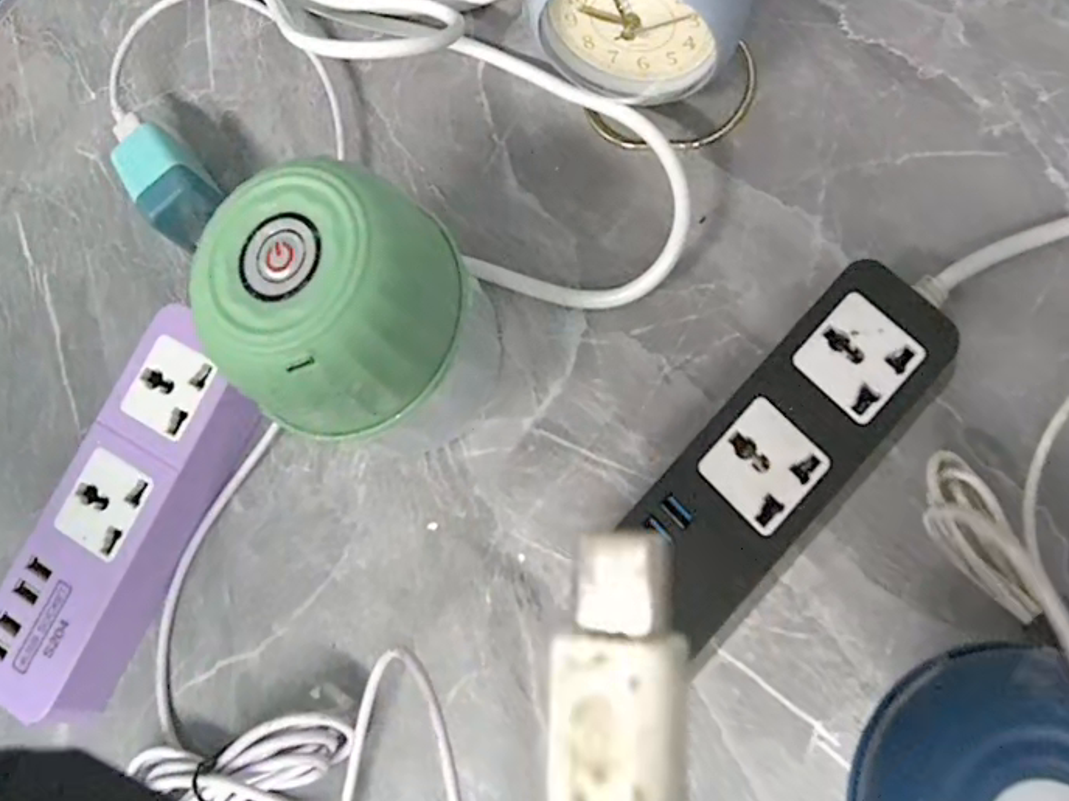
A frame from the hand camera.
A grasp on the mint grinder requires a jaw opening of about 83 millimeters.
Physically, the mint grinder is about 119 millimeters in length.
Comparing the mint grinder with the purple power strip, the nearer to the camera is the mint grinder.
